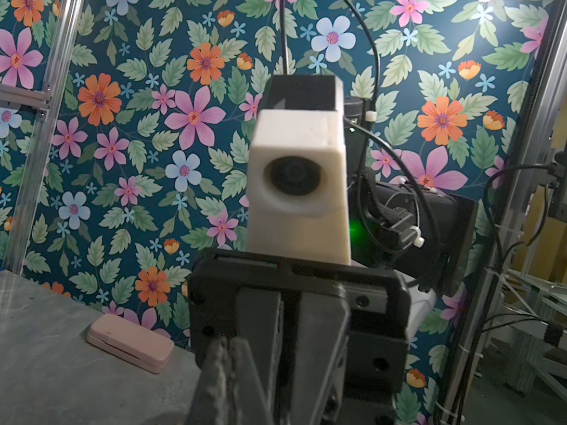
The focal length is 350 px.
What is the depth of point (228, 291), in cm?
16.3
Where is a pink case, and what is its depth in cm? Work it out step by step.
Pixel: (130, 343)
Opposite edges: (91, 324), (168, 359)
Span in pixels = sqrt((168 - 91)^2 + (359 - 324)^2) = 85 px
Real span: about 16.4 cm
Distance = focal length * real span / span in pixels = 350 * 16.4 / 85 = 67.5 cm
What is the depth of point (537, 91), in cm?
64.1
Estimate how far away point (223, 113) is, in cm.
78.9
